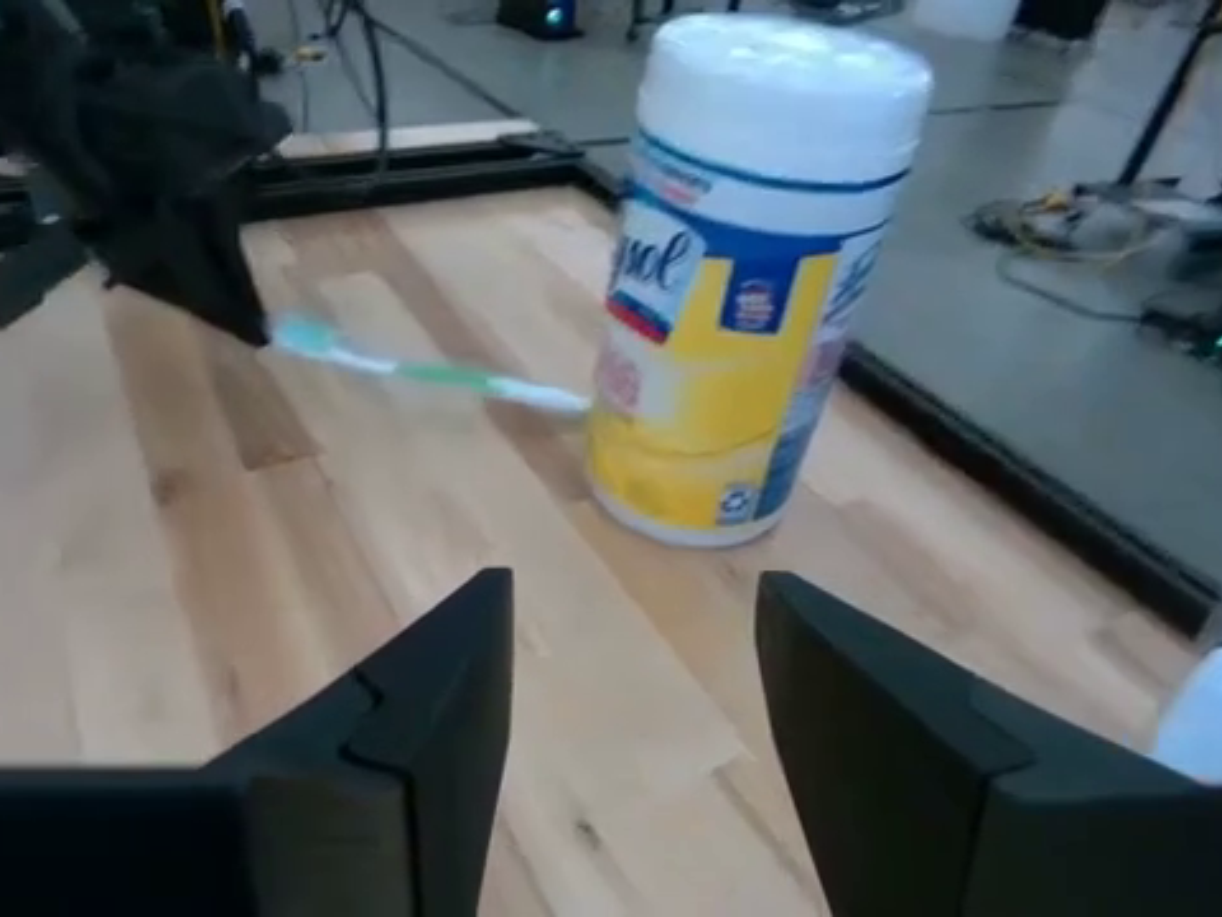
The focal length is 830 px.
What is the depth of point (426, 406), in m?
0.466
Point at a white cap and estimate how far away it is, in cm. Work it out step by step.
Position in the image: (780, 98)
Edge pixels: (647, 69), (919, 126)
Span in the image = √((919 - 647)² + (126 - 69)²) = 278 px
True span ≈ 9.9 cm
Depth = focal length · true span / span in the image = 830 · 9.9 / 278 = 29.6 cm
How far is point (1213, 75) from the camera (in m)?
3.343
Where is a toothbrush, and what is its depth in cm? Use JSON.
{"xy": [299, 334], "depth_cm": 50.7}
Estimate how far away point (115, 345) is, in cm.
48.3
